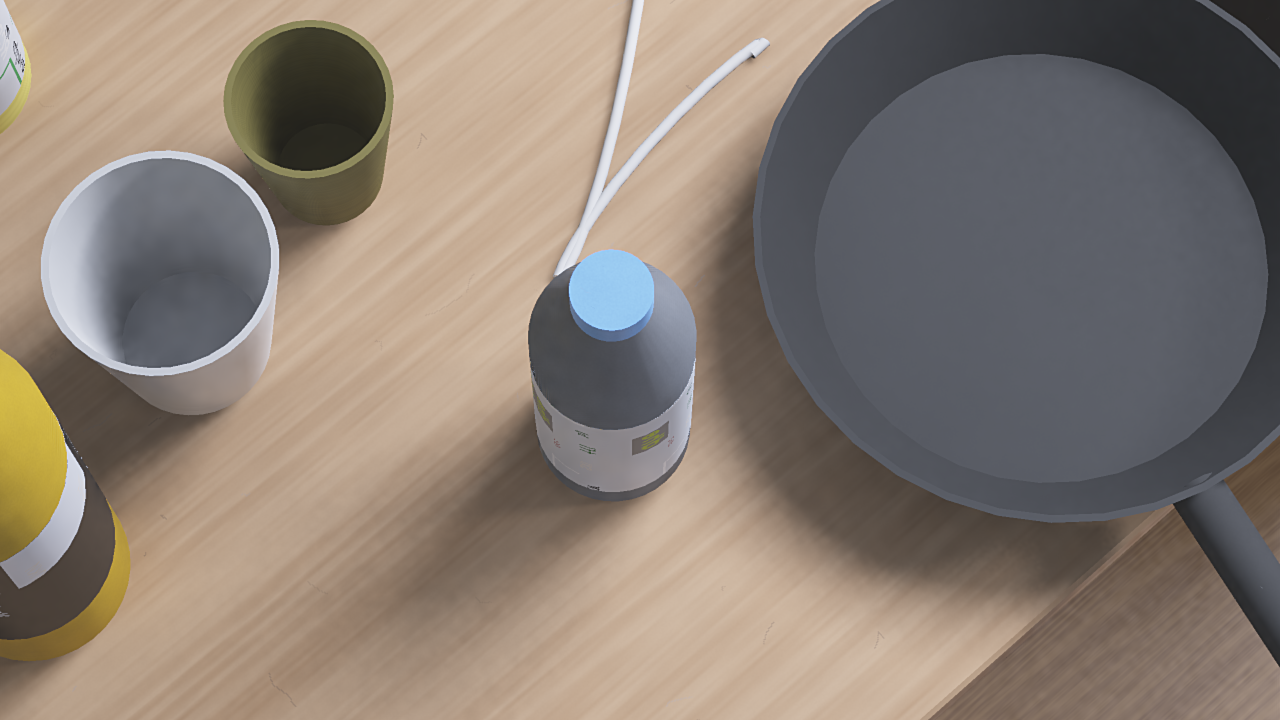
Depth of the bottle @ [612, 375] from the viewer?
Estimated at 114 centimeters.
How far is the cup @ [166, 278] from where the picture was taken?
129 centimeters, roughly.
Which is nearest the camera out of pixel [1166, 522] and pixel [841, 177]?
Pixel [841, 177] is nearer.
If you measured straight from the pan @ [1040, 258] to the bottle @ [612, 375] with a ruler, what would you get?
Close to 24 centimeters.
Compute the depth of the pan @ [1040, 258] in camera coordinates.
130 centimeters or so.
How far does pixel [1267, 165] lie from the point of view of this shot?
The camera is 130 centimeters from pixel [1267, 165].
Estimate, in the real 3D scene, the distance from pixel [172, 152] to the cup @ [166, 278].
My estimate is 10 centimeters.
